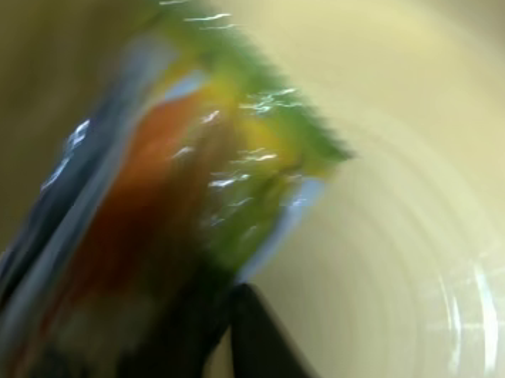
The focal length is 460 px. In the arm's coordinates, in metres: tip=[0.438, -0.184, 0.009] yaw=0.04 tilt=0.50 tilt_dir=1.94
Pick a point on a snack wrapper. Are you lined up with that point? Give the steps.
Snack wrapper: pixel (202, 157)
Going straight down, the gripper lands at: (214, 298)
Error right in the image ≈ -0.003 m
Error up in the image ≈ 0.031 m
Image right, in the arm's axes = (cos(yaw), sin(yaw)) = (cos(0.04), sin(0.04)) = (0.999, 0.040)
Image up, in the arm's axes = (-sin(yaw), cos(yaw)) = (-0.040, 0.999)
Move = error right × image right + error up × image up = -0.003 × (0.999, 0.040) + 0.031 × (-0.040, 0.999) = (-0.004, 0.031) m
New position = tip + move = (0.438, -0.184) + (-0.004, 0.031) = (0.434, -0.153) m
Distance to move = √((-0.004)² + 0.031²) = 0.031 m
Lined up (within 0.02 m)? 0.031 ≥ 0.02, so no
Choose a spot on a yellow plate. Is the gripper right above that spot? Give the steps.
Yellow plate: pixel (458, 283)
Going straight down, the gripper lands at: (214, 298)
Error right in the image ≈ 0.052 m
Error up in the image ≈ 0.004 m
Image right, in the arm's axes = (cos(yaw), sin(yaw)) = (cos(0.04), sin(0.04)) = (0.999, 0.040)
Image up, in the arm's axes = (-sin(yaw), cos(yaw)) = (-0.040, 0.999)
Move = error right × image right + error up × image up = 0.052 × (0.999, 0.040) + 0.004 × (-0.040, 0.999) = (0.052, 0.006) m
New position = tip + move = (0.438, -0.184) + (0.052, 0.006) = (0.490, -0.178) m
Distance to move = √(0.052² + 0.006²) = 0.052 m
Lined up (within 0.02 m)? 0.052 ≥ 0.02, so no
